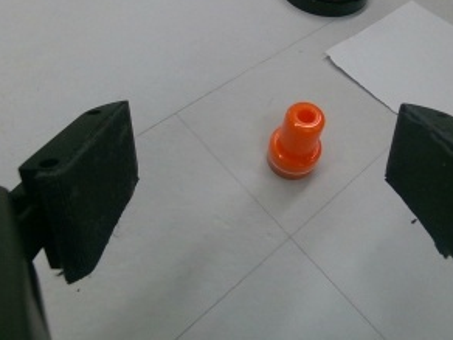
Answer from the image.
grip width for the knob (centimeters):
2.4
